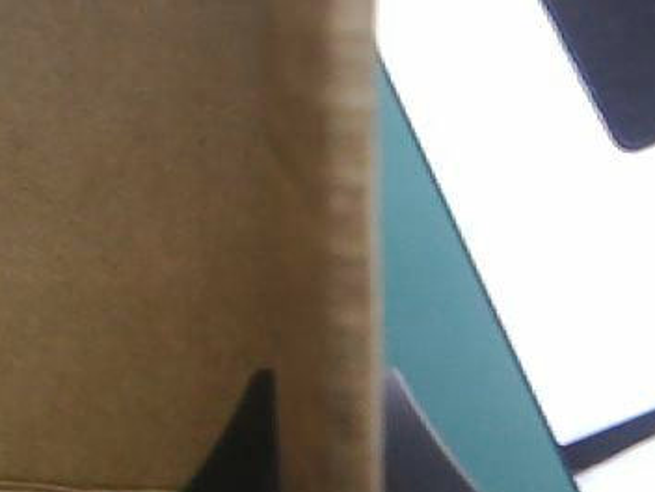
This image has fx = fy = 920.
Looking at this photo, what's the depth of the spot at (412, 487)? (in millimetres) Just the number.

90

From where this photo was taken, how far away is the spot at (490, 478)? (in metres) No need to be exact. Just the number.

0.37

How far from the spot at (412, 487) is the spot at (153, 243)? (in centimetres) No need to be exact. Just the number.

10

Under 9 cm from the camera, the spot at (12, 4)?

No

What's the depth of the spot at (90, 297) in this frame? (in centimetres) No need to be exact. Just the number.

18

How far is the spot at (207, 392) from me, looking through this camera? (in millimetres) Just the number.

181

